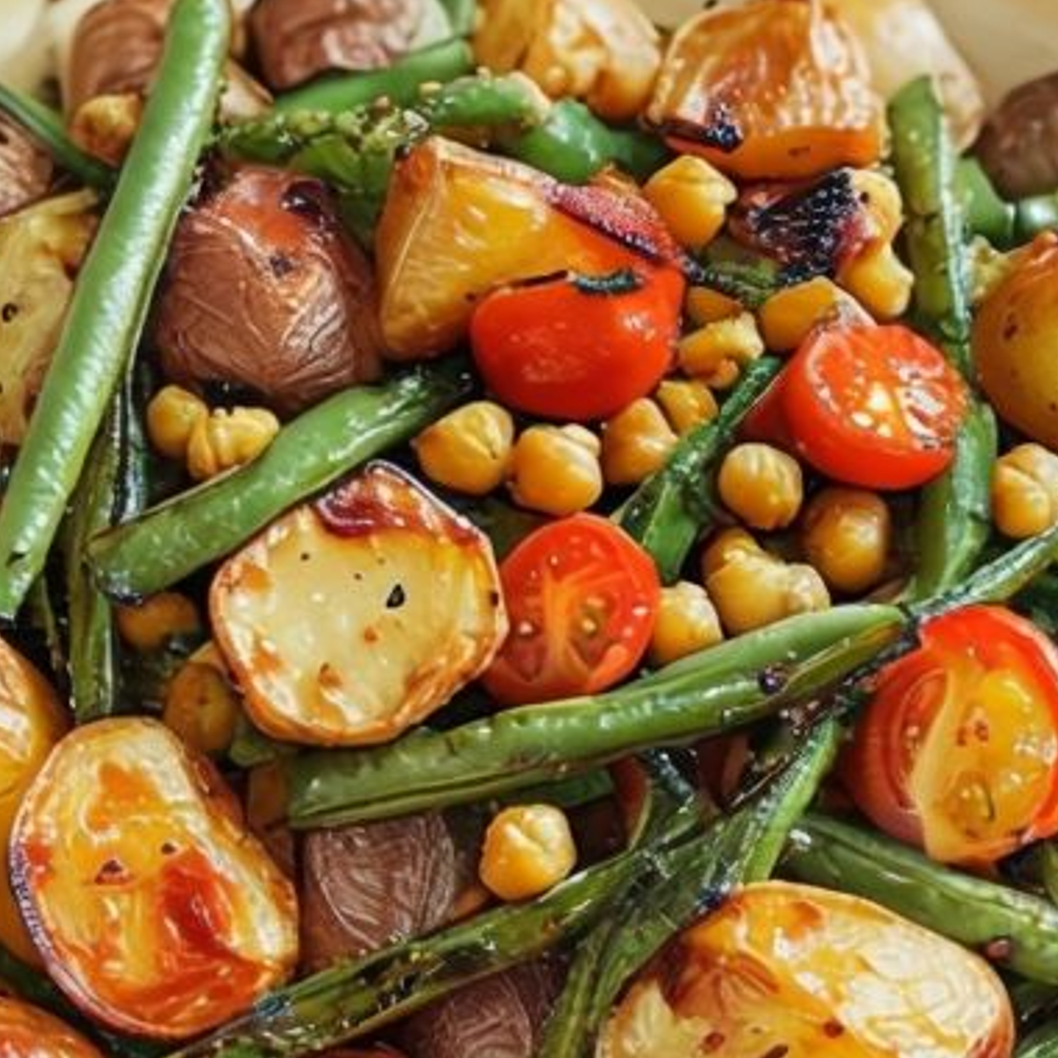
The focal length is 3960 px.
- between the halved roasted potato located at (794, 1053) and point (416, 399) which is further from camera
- Point (416, 399).
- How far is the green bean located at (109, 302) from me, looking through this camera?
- 527mm.
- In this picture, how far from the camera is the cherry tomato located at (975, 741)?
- 489mm.
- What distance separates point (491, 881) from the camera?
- 485mm.
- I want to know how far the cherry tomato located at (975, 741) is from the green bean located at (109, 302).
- 130mm.
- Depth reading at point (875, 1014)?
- 463mm.
